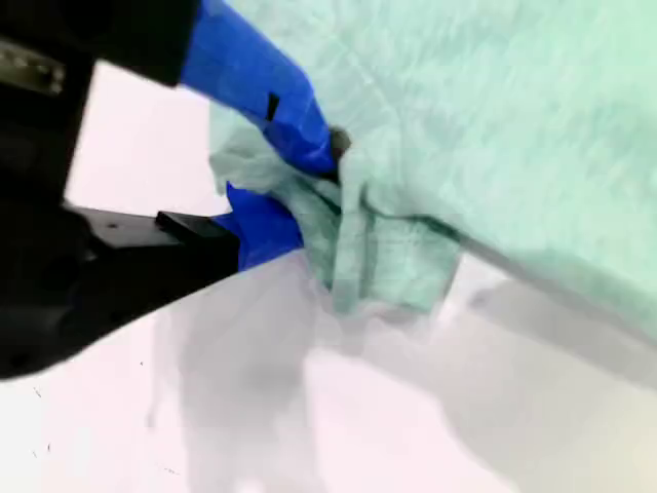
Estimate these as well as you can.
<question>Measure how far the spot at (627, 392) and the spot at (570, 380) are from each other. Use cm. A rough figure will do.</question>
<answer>roughly 1 cm</answer>
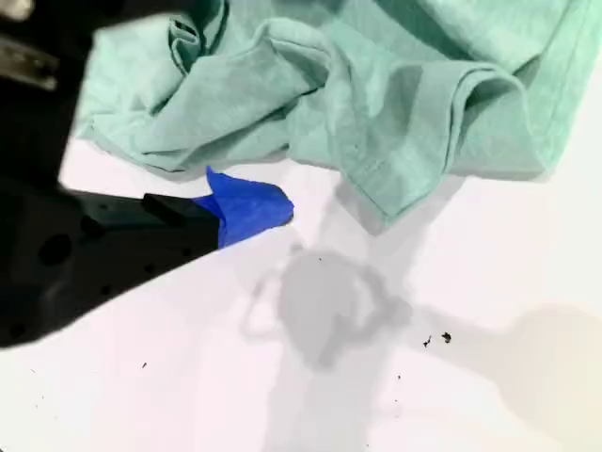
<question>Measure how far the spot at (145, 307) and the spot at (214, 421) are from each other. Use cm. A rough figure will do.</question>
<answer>roughly 8 cm</answer>
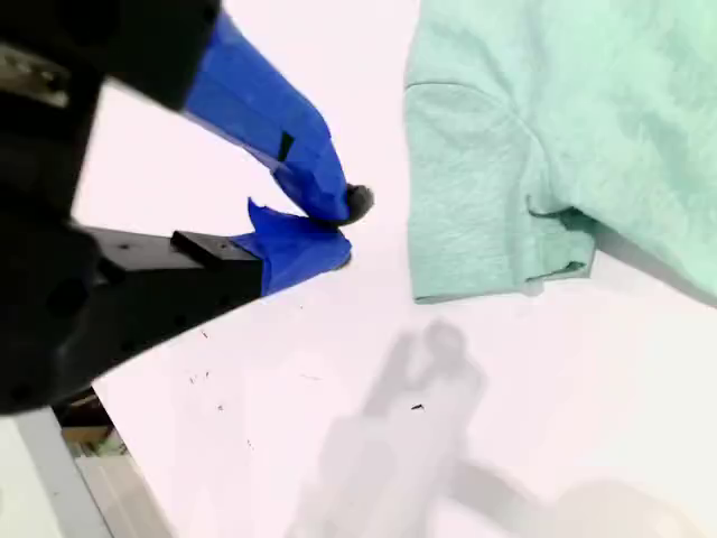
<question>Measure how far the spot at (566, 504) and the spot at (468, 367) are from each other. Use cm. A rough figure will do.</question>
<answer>roughly 5 cm</answer>
